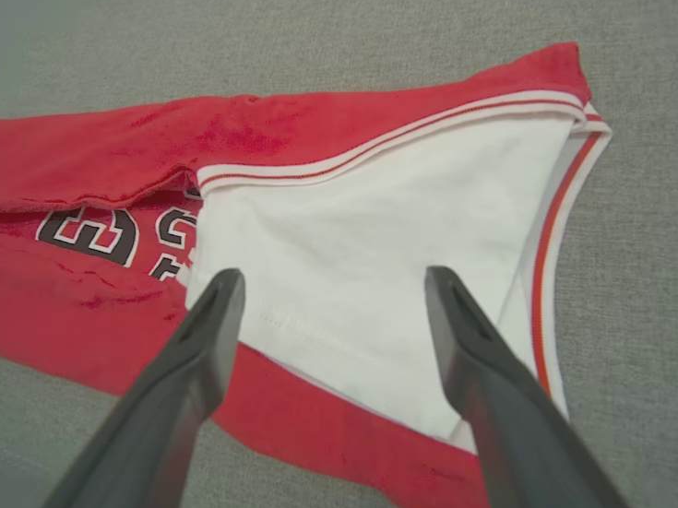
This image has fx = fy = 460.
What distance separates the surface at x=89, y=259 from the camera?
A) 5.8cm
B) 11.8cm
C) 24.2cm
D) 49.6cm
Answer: C)
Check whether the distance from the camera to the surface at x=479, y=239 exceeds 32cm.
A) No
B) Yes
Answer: A)
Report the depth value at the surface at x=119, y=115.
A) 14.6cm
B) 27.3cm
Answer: B)
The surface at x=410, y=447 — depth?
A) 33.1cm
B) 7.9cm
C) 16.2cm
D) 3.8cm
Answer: C)
